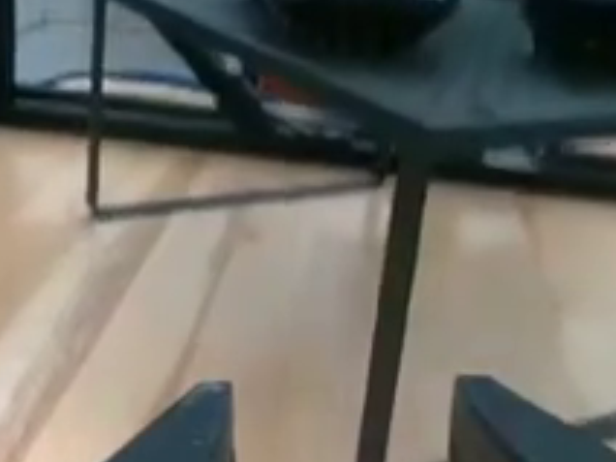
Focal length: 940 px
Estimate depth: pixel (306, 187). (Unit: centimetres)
Somewhere near 67.7 centimetres.

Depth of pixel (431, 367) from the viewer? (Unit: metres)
Estimated at 0.454 metres.

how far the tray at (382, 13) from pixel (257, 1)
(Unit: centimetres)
Estimated: 9.6 centimetres.

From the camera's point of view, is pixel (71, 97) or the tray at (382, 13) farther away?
Pixel (71, 97).

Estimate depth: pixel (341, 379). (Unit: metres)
The camera is 0.434 metres from pixel (341, 379).

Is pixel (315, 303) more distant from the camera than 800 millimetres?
no

